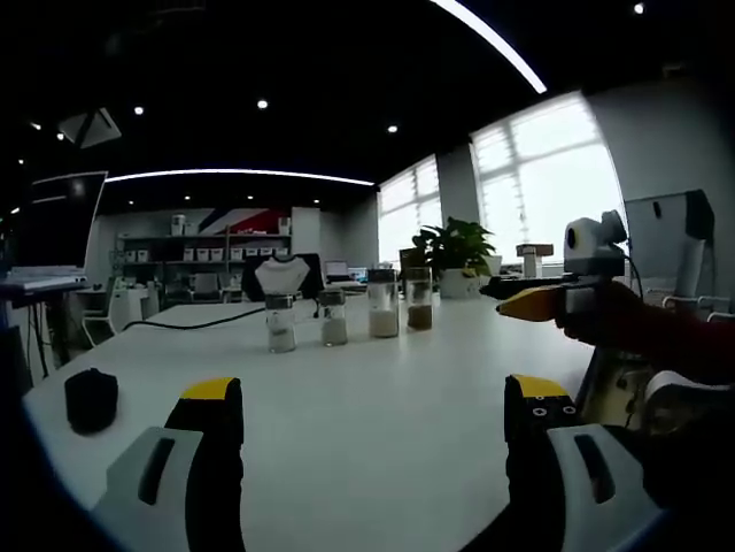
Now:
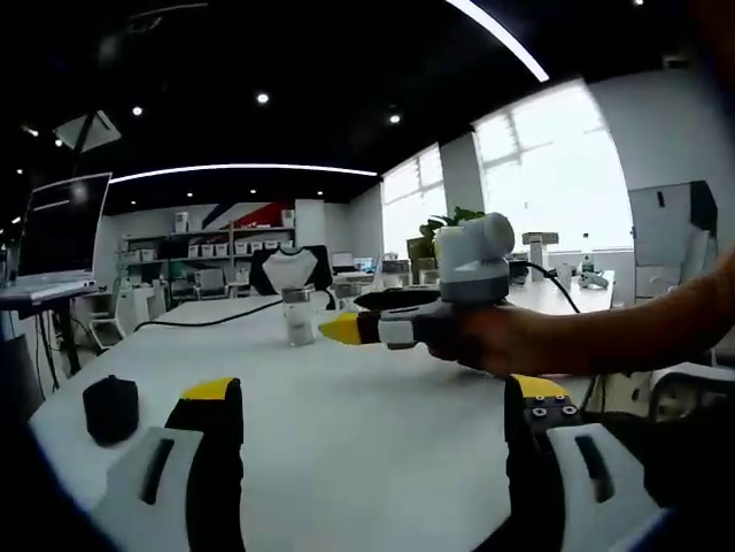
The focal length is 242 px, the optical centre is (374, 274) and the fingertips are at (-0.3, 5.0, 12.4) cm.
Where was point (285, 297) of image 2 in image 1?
[268, 303]
